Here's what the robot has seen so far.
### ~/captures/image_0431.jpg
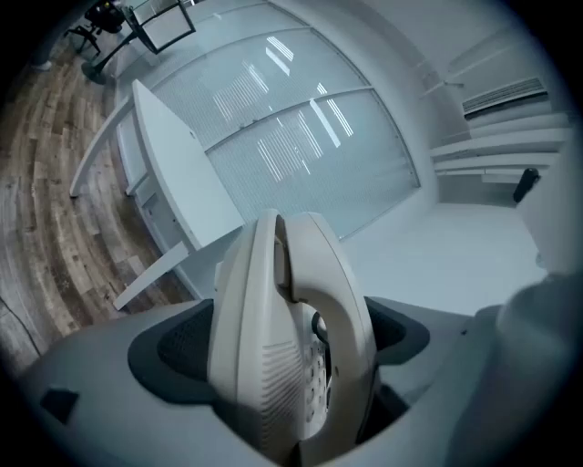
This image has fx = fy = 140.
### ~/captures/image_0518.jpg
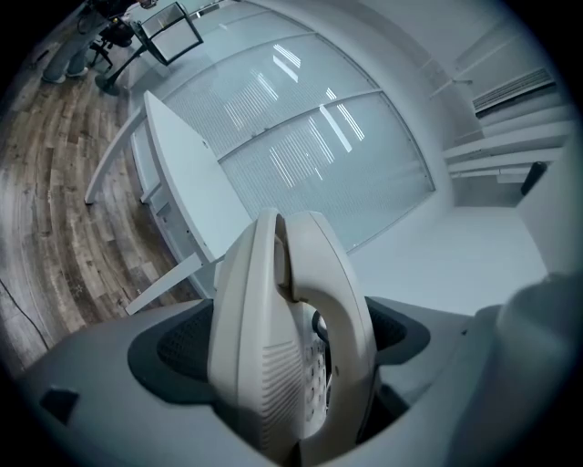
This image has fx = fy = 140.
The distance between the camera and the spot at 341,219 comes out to 0.99 metres.
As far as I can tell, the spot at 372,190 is 0.97 metres from the camera.
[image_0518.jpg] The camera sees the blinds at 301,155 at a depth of 0.92 metres.
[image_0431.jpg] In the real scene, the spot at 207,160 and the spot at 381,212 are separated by 1.43 metres, point to point.
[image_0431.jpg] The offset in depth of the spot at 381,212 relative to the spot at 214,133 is 0.28 metres.
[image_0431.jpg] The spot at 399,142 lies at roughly 0.99 metres from the camera.
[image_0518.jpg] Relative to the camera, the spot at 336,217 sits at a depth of 0.99 metres.
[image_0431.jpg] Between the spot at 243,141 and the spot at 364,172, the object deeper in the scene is the spot at 364,172.
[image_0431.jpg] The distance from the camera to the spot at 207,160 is 0.80 metres.
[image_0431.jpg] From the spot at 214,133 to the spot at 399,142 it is 1.63 metres.
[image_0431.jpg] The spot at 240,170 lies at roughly 0.90 metres from the camera.
